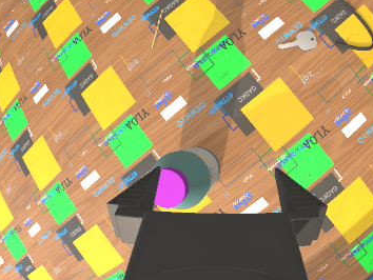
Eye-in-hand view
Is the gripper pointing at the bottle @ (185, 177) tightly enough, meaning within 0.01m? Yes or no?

no

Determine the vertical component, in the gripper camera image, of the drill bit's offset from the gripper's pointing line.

Roughly 0.079m up.

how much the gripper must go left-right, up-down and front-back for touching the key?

You'd move 0.097m right, 0.069m up and 0.156m forward.

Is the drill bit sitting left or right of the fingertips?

Left, I think.

